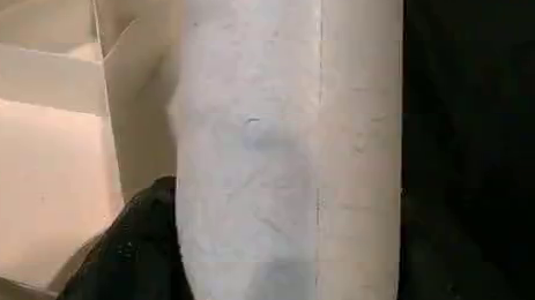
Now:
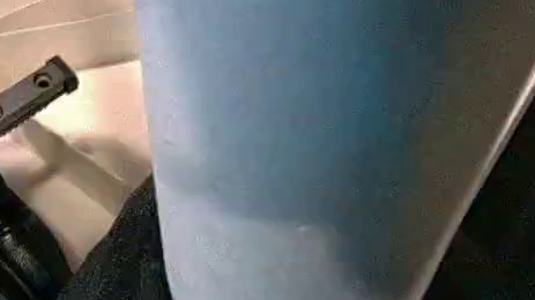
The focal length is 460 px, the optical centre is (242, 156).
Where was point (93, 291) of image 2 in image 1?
on the gripper
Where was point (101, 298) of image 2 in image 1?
on the gripper
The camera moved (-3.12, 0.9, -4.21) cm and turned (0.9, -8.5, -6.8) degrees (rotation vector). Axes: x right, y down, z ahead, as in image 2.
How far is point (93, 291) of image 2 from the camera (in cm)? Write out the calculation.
Match in image 1: it moves with the camera, so can't triangulate
Estimated depth ≈ 6.8 cm
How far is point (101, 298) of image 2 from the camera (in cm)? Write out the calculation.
Match in image 1: it moves with the camera, so can't triangulate
Estimated depth ≈ 6.7 cm
